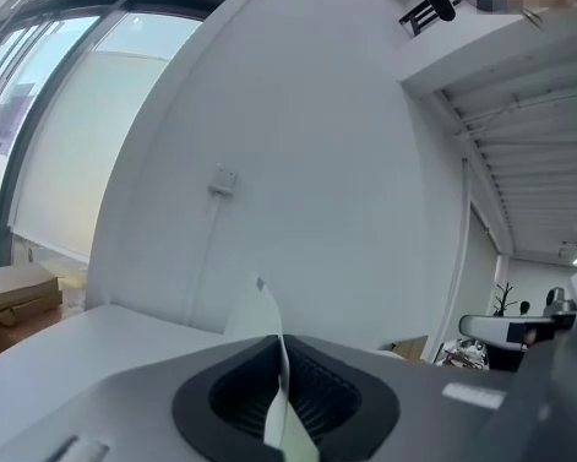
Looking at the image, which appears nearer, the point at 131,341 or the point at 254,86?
the point at 131,341

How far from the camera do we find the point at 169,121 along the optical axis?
521mm

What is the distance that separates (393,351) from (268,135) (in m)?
1.284

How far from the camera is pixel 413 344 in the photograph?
39.33 inches

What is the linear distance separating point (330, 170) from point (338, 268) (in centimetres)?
41.6

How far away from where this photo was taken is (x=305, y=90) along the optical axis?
718 millimetres

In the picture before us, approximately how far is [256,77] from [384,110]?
735 mm

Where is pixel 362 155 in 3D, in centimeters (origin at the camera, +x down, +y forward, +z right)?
(-36.6, 82.8, 35.0)

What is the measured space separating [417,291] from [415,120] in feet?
3.793

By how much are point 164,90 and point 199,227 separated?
0.519m

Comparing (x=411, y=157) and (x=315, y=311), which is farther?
(x=411, y=157)

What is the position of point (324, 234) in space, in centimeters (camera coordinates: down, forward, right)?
(1.4, 73.6, 14.3)

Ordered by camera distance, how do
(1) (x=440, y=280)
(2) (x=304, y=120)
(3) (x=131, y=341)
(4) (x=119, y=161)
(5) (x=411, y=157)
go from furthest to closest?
(1) (x=440, y=280) > (5) (x=411, y=157) > (2) (x=304, y=120) > (4) (x=119, y=161) > (3) (x=131, y=341)

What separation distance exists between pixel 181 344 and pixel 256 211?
1.573 ft

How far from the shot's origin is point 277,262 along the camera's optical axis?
660 mm

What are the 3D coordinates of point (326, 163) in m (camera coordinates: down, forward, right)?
(-0.282, 0.747, 0.158)

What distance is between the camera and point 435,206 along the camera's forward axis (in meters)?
1.117

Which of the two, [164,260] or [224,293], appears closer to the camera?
[164,260]

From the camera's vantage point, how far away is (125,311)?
0.430 meters

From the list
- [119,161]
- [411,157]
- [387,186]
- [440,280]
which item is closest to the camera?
[119,161]

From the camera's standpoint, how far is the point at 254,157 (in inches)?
24.98

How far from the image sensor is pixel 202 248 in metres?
0.567

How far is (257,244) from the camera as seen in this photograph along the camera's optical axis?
63.6 centimetres
